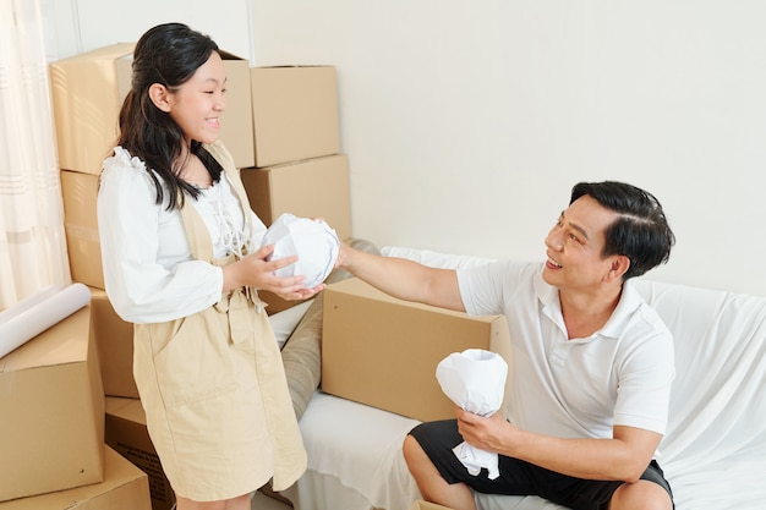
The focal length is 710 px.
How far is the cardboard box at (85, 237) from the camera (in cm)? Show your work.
Opposite edges: (79, 172), (85, 284)
Real span ≈ 35.3 cm
Span in pixels = √((85 - 79)² + (284 - 172)²) = 112 px
Distance from the camera = focal length · real span / span in pixels = 710 · 35.3 / 112 = 223.8 cm
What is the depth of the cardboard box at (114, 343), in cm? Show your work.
Opposite edges: (102, 290), (118, 397)
Real span ≈ 33.2 cm
Span in pixels = √((118 - 102)² + (397 - 290)²) = 108 px
Distance from the camera = focal length · real span / span in pixels = 710 · 33.2 / 108 = 218.3 cm
